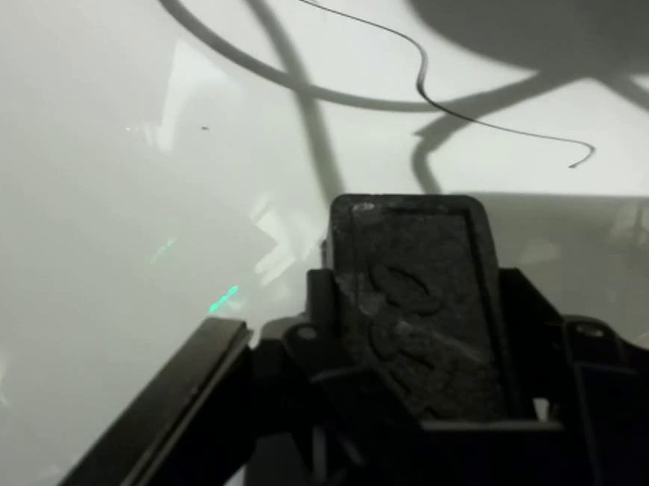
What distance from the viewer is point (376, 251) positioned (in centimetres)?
16.0

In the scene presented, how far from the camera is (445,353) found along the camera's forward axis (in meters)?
0.140

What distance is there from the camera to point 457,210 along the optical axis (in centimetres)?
17.0

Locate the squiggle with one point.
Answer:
[420,85]

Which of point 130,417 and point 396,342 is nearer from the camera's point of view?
point 130,417

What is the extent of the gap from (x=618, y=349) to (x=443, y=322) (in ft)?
0.137

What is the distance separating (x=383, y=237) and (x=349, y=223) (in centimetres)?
1.1

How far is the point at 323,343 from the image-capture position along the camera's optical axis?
11.9 cm

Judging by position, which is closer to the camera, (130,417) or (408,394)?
(130,417)

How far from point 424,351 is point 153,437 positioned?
0.074m

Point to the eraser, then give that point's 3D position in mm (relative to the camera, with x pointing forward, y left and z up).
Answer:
(416, 242), at (163, -27, 0)

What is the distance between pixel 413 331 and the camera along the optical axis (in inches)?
5.65

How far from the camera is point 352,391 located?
9.5cm

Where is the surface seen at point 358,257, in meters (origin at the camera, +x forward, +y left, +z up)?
(0.158, -0.010, -0.004)

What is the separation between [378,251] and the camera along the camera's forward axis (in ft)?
0.522

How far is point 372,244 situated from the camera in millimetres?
161

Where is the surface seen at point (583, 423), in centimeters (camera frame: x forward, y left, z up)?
(8.9, -4.2, -3.0)
